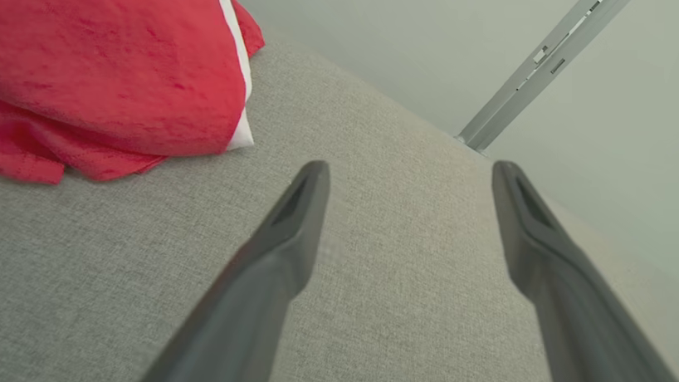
<question>The garment seen at <75, 22> is how far from the camera?
Options: 11.1 cm | 6.3 cm | 19.3 cm</question>
<answer>19.3 cm</answer>
<question>I want the depth gap: how far behind the spot at <207, 195> is the spot at <533, 337>?
Options: 8.7 cm | 5.8 cm | 13.0 cm | 19.4 cm</question>
<answer>5.8 cm</answer>
<question>How far off is the spot at <187, 77> from whoever took this picture?
Options: 49.0 cm | 24.4 cm</question>
<answer>24.4 cm</answer>
<question>Distance of the spot at <453, 101> from the lens?
Options: 276.5 cm | 81.7 cm | 184.2 cm | 122.7 cm</question>
<answer>81.7 cm</answer>
